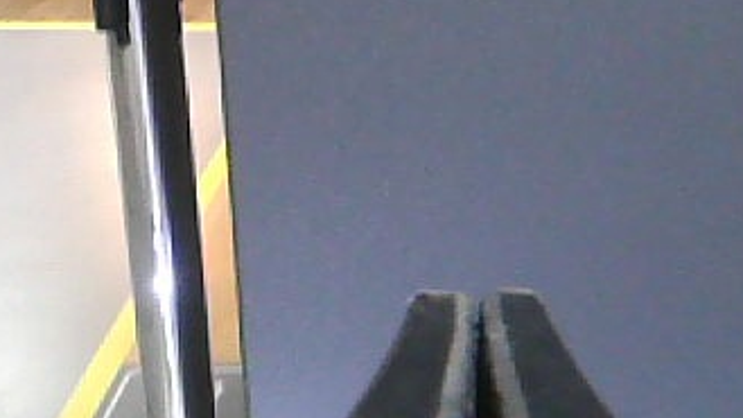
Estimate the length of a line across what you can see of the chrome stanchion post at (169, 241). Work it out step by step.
True size ≈ 6.0 cm
Edges: (129, 245), (199, 239)
Size in the image = √((199 - 129)² + (245 - 239)²) = 70 px
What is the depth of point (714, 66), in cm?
49.8
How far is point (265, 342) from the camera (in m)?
0.548
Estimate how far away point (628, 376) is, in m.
0.552
